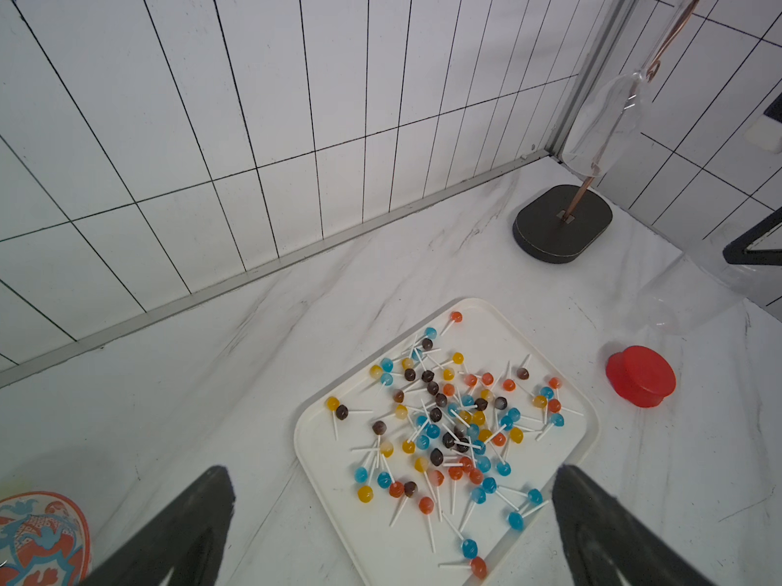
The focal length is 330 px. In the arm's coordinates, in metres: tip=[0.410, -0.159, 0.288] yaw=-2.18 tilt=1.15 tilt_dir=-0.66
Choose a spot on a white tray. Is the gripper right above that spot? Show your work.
White tray: pixel (393, 558)
Going straight down, the gripper lands at: (359, 545)
Offset right in the picture ~ 0.031 m
Offset up in the picture ~ -0.009 m
Picture right, in the arm's axes = (cos(yaw), sin(yaw)) = (cos(-2.18), sin(-2.18)) = (-0.572, -0.820)
Picture up, in the arm's axes = (-sin(yaw), cos(yaw)) = (0.820, -0.572)
Move = offset right * picture right + offset up * picture up = 0.031 * (-0.572, -0.820) + (-0.009) * (0.820, -0.572) = (-0.025, -0.020) m
Target = tip + move = (0.410, -0.159) + (-0.025, -0.020) = (0.385, -0.179) m
Distance to move = sqrt((-0.025)**2 + (-0.020)**2) = 0.032 m
Lined up (within 0.02 m)? 0.032 >= 0.02, so no
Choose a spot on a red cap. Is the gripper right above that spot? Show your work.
Red cap: pixel (641, 375)
Going straight down, the gripper lands at: (359, 545)
Offset right in the picture ~ 0.335 m
Offset up in the picture ~ 0.157 m
Picture right, in the arm's axes = (cos(yaw), sin(yaw)) = (cos(-2.18), sin(-2.18)) = (-0.572, -0.820)
Picture up, in the arm's axes = (-sin(yaw), cos(yaw)) = (0.820, -0.572)
Move = offset right * picture right + offset up * picture up = 0.335 * (-0.572, -0.820) + 0.157 * (0.820, -0.572) = (-0.063, -0.365) m
Target = tip + move = (0.410, -0.159) + (-0.063, -0.365) = (0.347, -0.524) m
Distance to move = sqrt((-0.063)**2 + (-0.365)**2) = 0.370 m
Lined up (within 0.02 m)? 0.370 >= 0.02, so no
